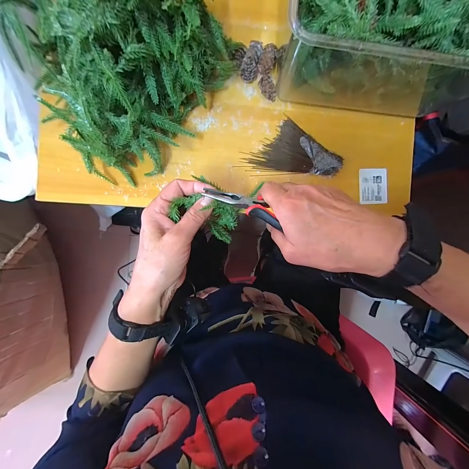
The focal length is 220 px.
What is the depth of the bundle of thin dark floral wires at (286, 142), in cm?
34.5
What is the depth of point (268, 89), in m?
0.33
